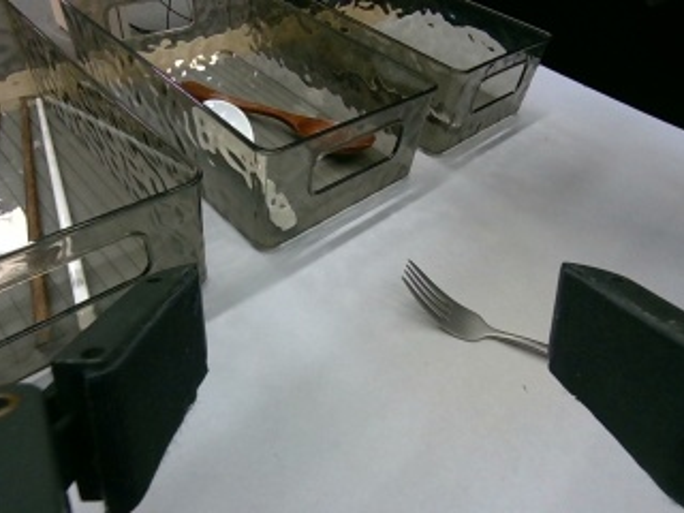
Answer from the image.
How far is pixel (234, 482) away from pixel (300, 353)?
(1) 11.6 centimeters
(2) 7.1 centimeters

(2)

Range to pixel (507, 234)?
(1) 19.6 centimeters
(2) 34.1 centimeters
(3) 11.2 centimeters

(2)

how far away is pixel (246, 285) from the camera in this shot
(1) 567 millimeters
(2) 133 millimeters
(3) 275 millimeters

(3)

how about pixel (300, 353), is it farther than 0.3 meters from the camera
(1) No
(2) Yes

(1)

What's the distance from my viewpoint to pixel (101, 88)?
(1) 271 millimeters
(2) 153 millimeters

(1)

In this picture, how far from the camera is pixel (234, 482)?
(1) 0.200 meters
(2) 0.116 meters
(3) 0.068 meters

(1)

